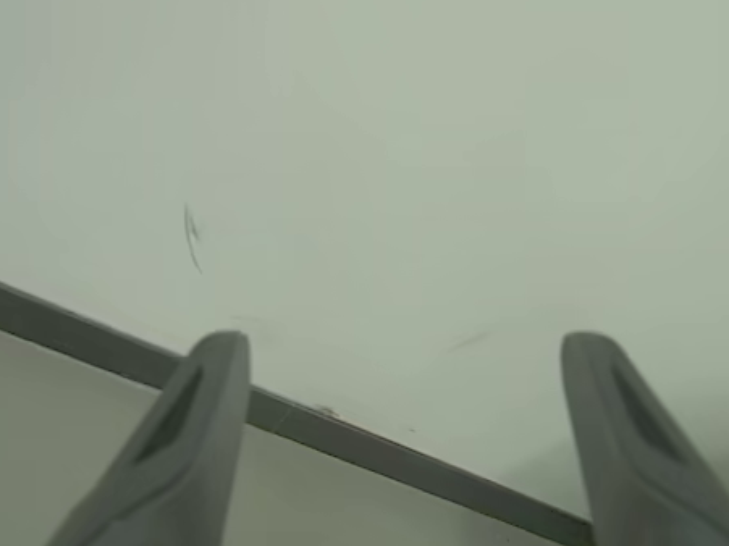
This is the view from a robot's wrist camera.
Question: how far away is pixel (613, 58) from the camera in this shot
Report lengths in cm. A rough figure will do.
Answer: 55 cm

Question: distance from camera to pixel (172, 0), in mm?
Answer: 541 mm

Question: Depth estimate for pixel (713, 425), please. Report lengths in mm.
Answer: 766 mm

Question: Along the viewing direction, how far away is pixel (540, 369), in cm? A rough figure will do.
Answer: 73 cm

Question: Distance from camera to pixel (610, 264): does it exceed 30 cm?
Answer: yes

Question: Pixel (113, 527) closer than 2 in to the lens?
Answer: no

